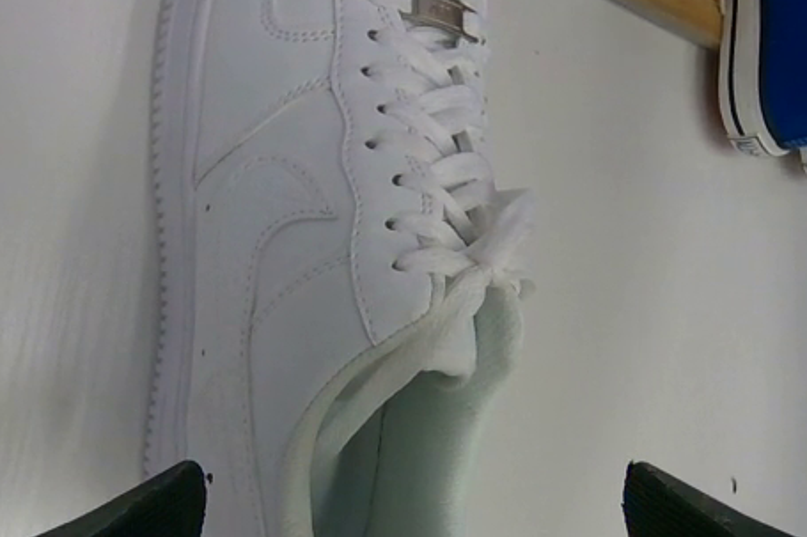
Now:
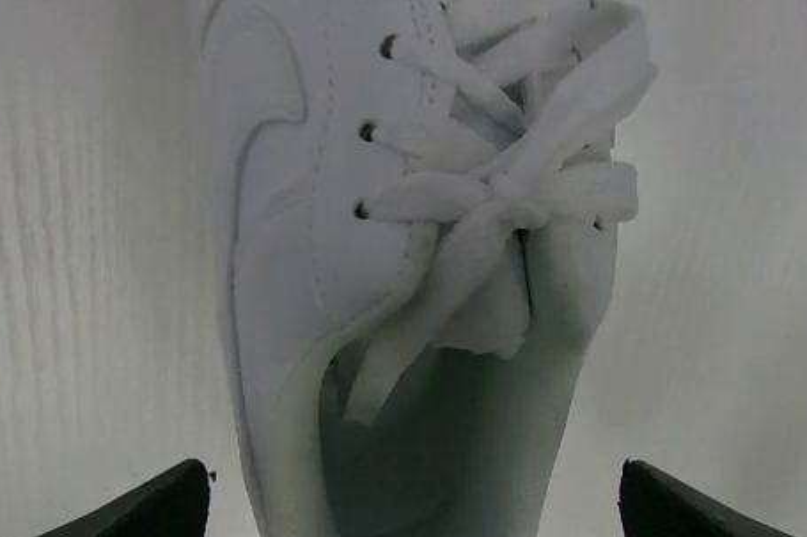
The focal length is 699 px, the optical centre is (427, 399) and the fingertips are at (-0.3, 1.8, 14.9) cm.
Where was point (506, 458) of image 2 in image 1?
[443, 476]
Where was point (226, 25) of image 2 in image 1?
[232, 171]
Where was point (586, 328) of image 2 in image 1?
[512, 362]
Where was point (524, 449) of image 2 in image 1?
[457, 467]
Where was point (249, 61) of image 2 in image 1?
[270, 184]
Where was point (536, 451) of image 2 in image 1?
[466, 467]
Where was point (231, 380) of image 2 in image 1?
[236, 414]
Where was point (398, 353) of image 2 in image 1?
[392, 378]
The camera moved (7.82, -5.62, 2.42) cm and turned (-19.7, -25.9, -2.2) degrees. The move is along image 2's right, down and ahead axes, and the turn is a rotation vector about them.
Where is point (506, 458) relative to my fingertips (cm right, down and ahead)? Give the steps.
In image 1: (443, 476)
Lens distortion: small
With the camera's turn undone = (443, 476) rotated by (19.7, 25.9, 2.2) degrees = (796, 230)
Parallax in x = 796 - 506 = 290 px
Pixels from centre = 796 - 427 = 369 px
Depth = (focal length · move right - pixels from centre · move ahead) / parallax = (699 · 7.82 - 369 · 2.42) / 290 = (5466.18 - 892.98) / 290 = 4573.2 / 290 = 15.8 cm
Right of the camera = (x - centre x) · depth / focal length = (506 - 427) · 15.8 / 699 = 1.8 cm
Down from the camera = (y - centre y) · depth / focal length = (458 - 399) · 15.8 / 699 = 1.3 cm
Offset = (right, down, depth) - fingertips = (1.8, 1.3, 15.8) - (-0.3, 1.8, 14.9) = (2.1, -0.5, 0.9) cm
If I closed now, would that point be between the fingertips? maybe
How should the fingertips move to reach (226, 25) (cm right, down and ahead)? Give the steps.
In image 1: (232, 171)
Lens distortion: small
With the camera's turn undone = (232, 171) rotated by (19.7, 25.9, 2.2) degrees = (567, -139)
Parallax in x = 567 - 226 = 341 px
Pixels from centre = 567 - 427 = 140 px
Depth = (focal length · move right - pixels from centre · move ahead) / parallax = (699 · 7.82 - 140 · 2.42) / 341 = (5466.18 - 338.8) / 341 = 5127.38 / 341 = 15.0 cm
Right of the camera = (x - centre x) · depth / focal length = (226 - 427) · 15.0 / 699 = -4.3 cm
Down from the camera = (y - centre y) · depth / focal length = (25 - 399) · 15.0 / 699 = -8.0 cm
Offset = (right, down, depth) - fingertips = (-4.3, -8.0, 15.0) - (-0.3, 1.8, 14.9) = (-4.0, -9.8, 0.1) cm
If I closed now, would that point be between the fingertips? no
